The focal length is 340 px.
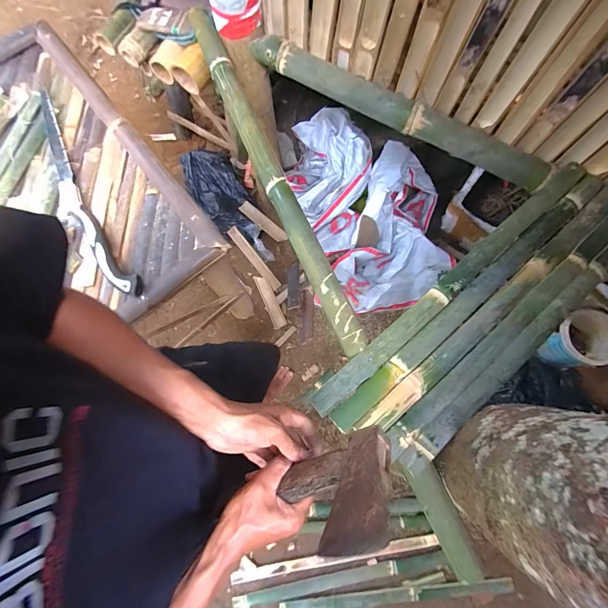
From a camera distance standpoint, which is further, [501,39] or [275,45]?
[275,45]

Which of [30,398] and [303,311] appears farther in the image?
[303,311]

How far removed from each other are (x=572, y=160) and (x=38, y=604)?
3.315ft

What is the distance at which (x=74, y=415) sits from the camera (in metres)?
0.24

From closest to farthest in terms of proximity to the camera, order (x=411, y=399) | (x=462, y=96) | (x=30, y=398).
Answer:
(x=30, y=398) < (x=411, y=399) < (x=462, y=96)

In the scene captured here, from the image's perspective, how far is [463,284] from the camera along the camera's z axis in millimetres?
628

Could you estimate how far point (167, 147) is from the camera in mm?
1636

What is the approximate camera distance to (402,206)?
4.447ft

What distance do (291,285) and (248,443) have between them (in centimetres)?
103.0

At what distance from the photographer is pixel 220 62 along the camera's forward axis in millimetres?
758

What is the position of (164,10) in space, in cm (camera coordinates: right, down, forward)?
(-42.3, -89.3, 102.1)

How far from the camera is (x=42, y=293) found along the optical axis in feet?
1.02

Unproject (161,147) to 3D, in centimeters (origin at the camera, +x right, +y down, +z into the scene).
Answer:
(-68.8, -76.1, 162.6)

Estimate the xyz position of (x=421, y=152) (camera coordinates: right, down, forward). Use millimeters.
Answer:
(495, -638, 1413)

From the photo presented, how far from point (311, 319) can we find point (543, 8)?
41.14 inches

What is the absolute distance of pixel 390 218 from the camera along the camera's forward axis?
1.27m

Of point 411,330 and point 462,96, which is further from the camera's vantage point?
point 462,96

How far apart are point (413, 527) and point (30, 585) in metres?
1.22

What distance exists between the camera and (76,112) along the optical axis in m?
0.84

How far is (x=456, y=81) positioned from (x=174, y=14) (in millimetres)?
882

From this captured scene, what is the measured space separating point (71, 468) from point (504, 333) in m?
0.65

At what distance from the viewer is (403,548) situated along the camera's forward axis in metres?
1.12

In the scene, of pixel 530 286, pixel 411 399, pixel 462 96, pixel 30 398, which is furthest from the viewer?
pixel 462 96
